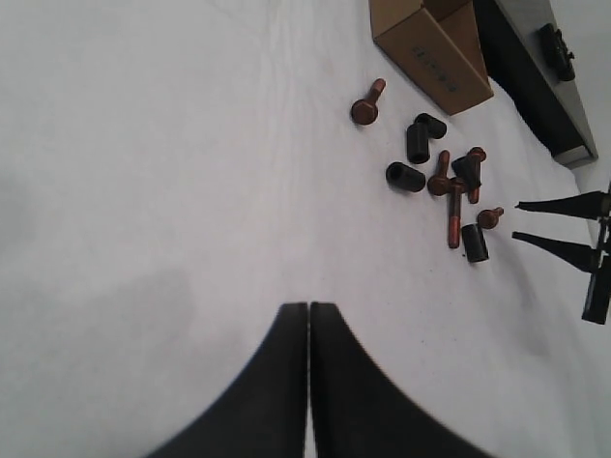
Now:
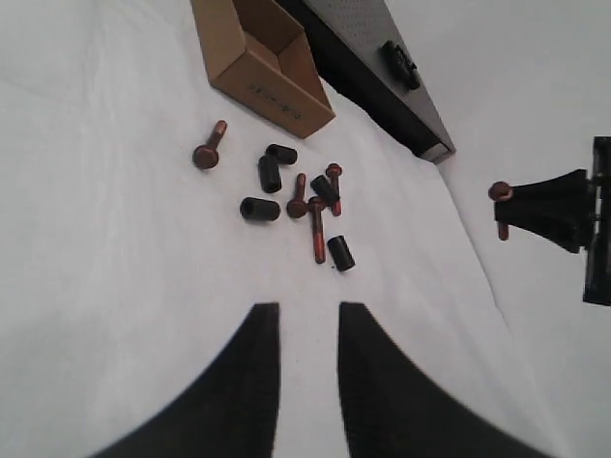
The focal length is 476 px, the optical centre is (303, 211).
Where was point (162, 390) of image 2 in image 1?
hidden
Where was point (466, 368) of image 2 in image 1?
[577, 394]
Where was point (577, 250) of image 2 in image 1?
out of view
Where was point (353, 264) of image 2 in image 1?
[486, 257]
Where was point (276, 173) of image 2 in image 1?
[425, 144]
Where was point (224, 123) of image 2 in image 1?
[383, 81]
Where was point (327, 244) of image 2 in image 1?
[461, 230]
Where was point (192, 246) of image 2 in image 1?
[342, 201]
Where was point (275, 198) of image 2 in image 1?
[419, 170]
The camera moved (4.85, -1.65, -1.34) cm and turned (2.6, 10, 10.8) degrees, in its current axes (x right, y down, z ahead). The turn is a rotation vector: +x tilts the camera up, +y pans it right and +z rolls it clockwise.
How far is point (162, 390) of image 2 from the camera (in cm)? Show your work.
In image 1: hidden, so can't triangulate
Depth ≈ 26.7 cm
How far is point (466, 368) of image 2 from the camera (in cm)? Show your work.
In image 1: (577, 394)
Lens distortion: small
With the camera's turn undone = (577, 394) rotated by (-2.6, -10, -10.8) degrees = (507, 359)
Shift in x = 507 - 466 = 41 px
Pixels from centre = 507 - 303 = 204 px
Depth = (focal length × move right - pixels from centre × move ahead) / shift = (476 × 4.85 - 204 × (-1.34)) / 41 = (2308.6 - (-273.36)) / 41 = 2581.96 / 41 = 63.0 cm
